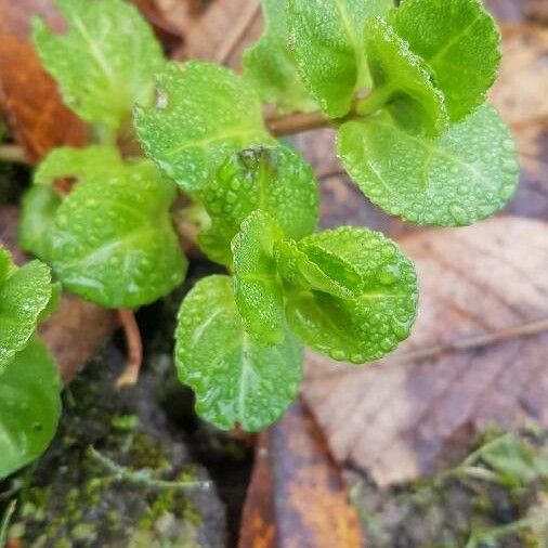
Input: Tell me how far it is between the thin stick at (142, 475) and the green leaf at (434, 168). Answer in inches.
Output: 2.4 in.
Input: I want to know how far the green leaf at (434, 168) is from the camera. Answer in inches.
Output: 6.7 in.
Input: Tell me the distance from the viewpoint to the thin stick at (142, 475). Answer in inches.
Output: 7.4 in.
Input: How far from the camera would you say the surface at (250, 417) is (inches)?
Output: 6.8 in.
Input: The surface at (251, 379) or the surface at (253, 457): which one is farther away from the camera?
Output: The surface at (253, 457).
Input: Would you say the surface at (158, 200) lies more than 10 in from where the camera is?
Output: No.
